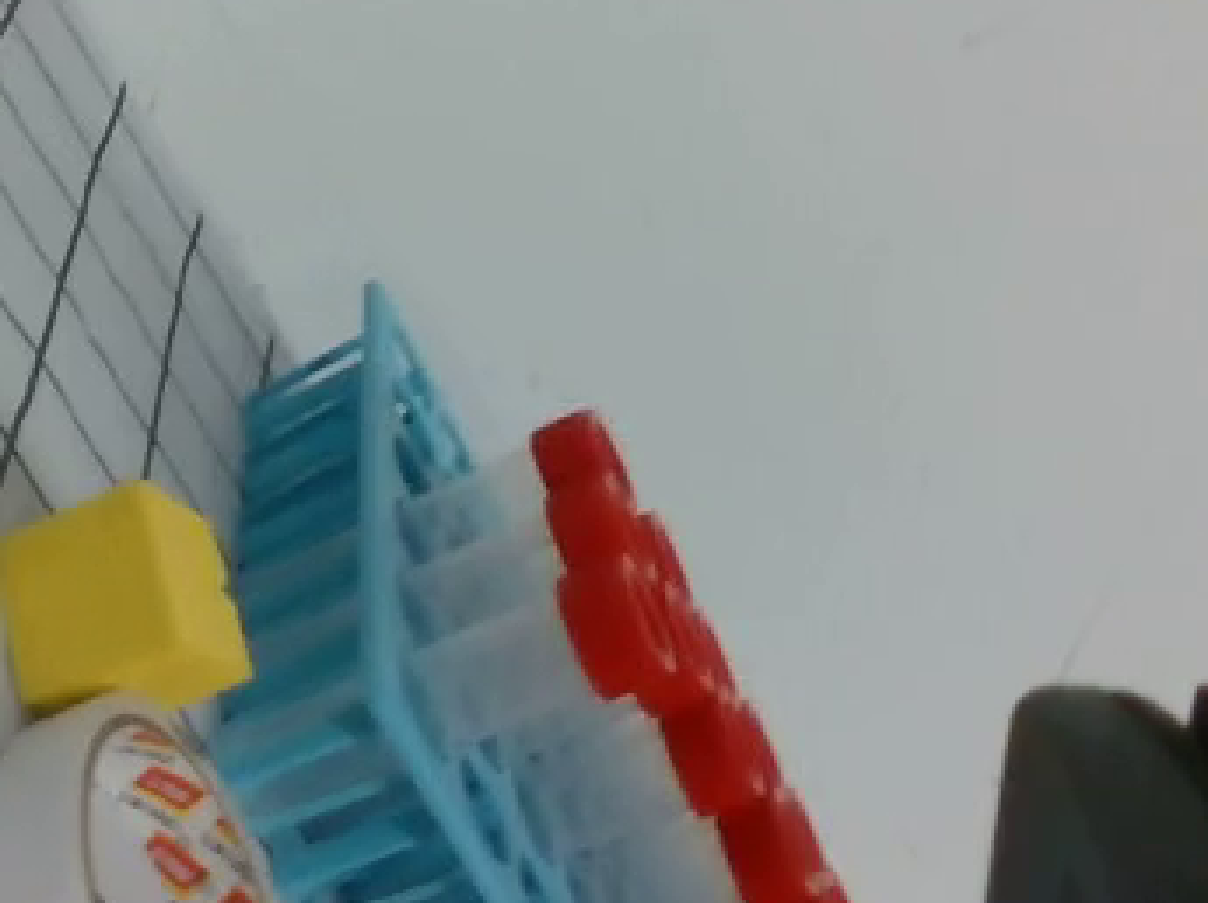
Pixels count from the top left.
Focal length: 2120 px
The true width of the yellow cube near 113,582 is 4.7 cm.
Between the blue rack near 407,859 and the yellow cube near 113,582, the one that lies farther from the camera is the blue rack.
